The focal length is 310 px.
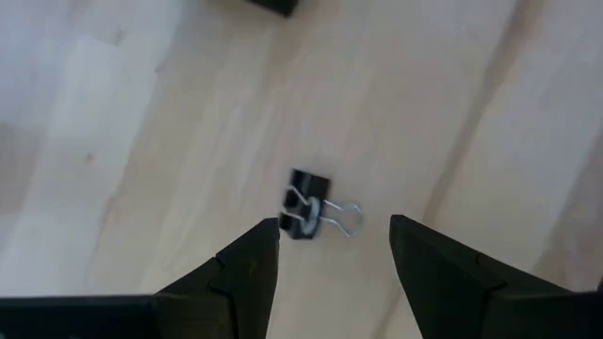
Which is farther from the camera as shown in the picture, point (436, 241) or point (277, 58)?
point (277, 58)

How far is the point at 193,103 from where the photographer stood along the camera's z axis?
0.194 m

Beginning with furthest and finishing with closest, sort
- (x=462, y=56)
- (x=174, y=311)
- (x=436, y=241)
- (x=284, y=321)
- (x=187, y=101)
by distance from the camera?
(x=187, y=101) > (x=284, y=321) > (x=462, y=56) > (x=436, y=241) > (x=174, y=311)

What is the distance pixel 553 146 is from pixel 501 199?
2.9 centimetres

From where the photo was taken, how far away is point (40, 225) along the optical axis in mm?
241

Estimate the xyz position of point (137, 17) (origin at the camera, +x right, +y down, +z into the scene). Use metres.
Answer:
(-0.121, -0.112, 0.218)

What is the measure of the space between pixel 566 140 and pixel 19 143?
1.237 feet

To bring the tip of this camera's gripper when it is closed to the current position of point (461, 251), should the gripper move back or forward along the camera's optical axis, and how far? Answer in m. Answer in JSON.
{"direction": "back", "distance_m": 0.034}

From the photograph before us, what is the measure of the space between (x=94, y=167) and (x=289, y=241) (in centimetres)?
16.4

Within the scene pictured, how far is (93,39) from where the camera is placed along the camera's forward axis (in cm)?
23.4

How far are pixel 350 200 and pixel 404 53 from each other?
0.252 ft

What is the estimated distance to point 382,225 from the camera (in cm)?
14.6

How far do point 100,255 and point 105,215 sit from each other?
1.14 inches

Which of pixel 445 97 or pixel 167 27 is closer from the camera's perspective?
pixel 445 97

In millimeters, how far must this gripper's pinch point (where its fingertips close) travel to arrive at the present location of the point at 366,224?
45

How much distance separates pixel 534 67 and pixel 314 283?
0.141 metres

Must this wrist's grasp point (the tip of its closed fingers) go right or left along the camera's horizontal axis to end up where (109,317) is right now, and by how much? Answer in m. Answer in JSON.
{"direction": "left", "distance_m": 0.033}

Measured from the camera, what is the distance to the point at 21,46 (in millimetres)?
267

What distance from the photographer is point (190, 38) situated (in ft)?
0.651

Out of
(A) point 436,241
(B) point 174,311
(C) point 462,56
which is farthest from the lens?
(C) point 462,56

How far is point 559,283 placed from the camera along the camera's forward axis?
119 millimetres

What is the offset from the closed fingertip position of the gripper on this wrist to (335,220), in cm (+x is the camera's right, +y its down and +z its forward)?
(0.6, 0.5, 4.5)

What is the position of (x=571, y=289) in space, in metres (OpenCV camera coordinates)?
(0.104, 0.046, 0.118)

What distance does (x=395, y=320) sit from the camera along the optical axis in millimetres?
141

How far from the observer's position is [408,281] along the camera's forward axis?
91mm

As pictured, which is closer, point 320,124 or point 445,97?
point 445,97

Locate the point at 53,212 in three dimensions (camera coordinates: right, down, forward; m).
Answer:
(-0.197, 0.031, 0.236)
